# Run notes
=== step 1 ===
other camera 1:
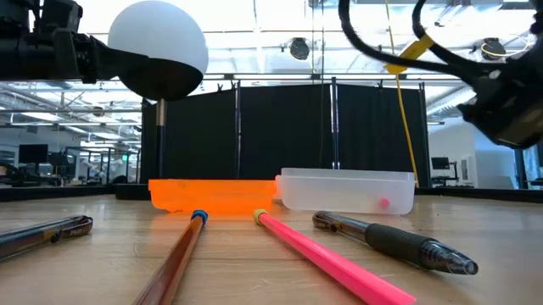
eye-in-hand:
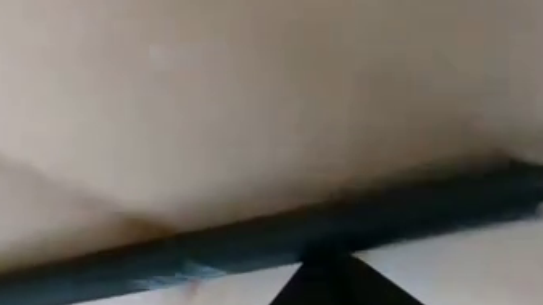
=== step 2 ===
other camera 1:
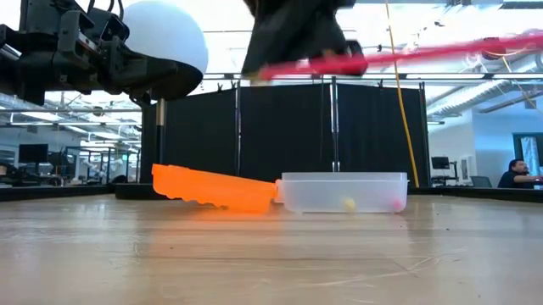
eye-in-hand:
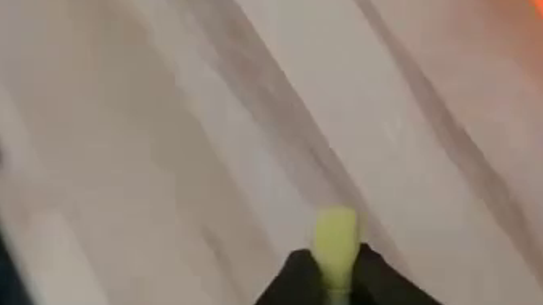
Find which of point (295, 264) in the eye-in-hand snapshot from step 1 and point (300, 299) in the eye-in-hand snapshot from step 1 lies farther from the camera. Point (295, 264) in the eye-in-hand snapshot from step 1.
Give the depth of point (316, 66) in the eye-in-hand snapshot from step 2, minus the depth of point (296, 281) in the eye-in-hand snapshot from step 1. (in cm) 12.6 cm.
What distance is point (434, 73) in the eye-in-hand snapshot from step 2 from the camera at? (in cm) Approx. 19.3 cm.
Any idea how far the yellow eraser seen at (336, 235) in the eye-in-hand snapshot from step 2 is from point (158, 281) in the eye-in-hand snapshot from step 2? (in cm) Approx. 15.7 cm.
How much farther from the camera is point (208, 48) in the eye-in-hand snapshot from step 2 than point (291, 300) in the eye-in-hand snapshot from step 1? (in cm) 15.6 cm.
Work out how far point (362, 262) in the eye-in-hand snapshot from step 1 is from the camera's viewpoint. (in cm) Approx. 9.7 cm.
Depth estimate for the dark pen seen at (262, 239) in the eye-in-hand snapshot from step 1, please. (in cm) Approx. 9.8 cm.
